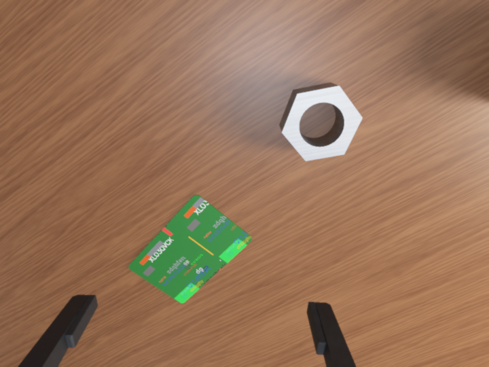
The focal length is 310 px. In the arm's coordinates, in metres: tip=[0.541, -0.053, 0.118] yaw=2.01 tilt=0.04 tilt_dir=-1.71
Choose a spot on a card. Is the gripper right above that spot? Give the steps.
Card: pixel (190, 249)
Going straight down, the gripper lands at: (228, 178)
Gap right in the image ≈ -0.027 m
Gap up in the image ≈ -0.058 m
Image right, in the arm's axes = (cos(yaw), sin(yaw)) = (cos(2.01), sin(2.01)) = (-0.425, 0.905)
Image up, in the arm's axes = (-sin(yaw), cos(yaw)) = (-0.905, -0.425)
Move = gap right * image right + gap up * image up = -0.027 * (-0.425, 0.905) + (-0.058) * (-0.905, -0.425) = (0.064, 0.000) m
Goal = tip + move = (0.541, -0.053) + (0.064, 0.000) = (0.605, -0.053) m
Distance to move = sqrt(0.064^2 + 0.000^2) = 0.064 m
Lined up (within 0.02 m)? 0.064 >= 0.02, so no
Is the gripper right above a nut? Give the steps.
Nut: pixel (336, 133)
Going straight down, the gripper lands at: (228, 178)
Gap right in the image ≈ 0.064 m
Gap up in the image ≈ 0.037 m
Image right, in the arm's axes = (cos(yaw), sin(yaw)) = (cos(2.01), sin(2.01)) = (-0.425, 0.905)
Image up, in the arm's axes = (-sin(yaw), cos(yaw)) = (-0.905, -0.425)
Move = gap right * image right + gap up * image up = 0.064 * (-0.425, 0.905) + 0.037 * (-0.905, -0.425) = (-0.061, 0.042) m
Goal = tip + move = (0.541, -0.053) + (-0.061, 0.042) = (0.480, -0.011) m
Distance to move = sqrt((-0.061)^2 + 0.042^2) = 0.074 m
Lined up (within 0.02 m)? 0.074 >= 0.02, so no
